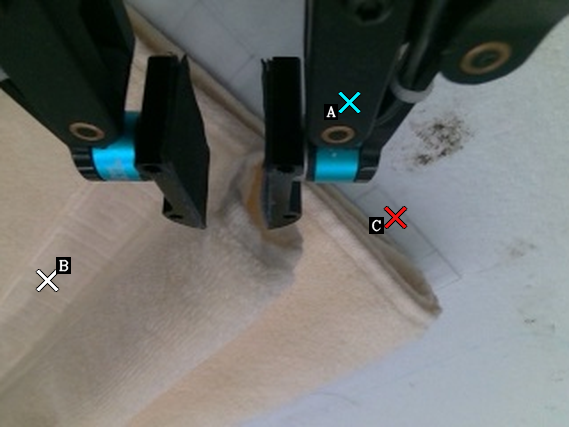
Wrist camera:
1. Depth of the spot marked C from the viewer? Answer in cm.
17.0 centimetres
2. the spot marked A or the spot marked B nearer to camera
the spot marked A
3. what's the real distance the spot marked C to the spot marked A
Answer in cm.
11.6 centimetres
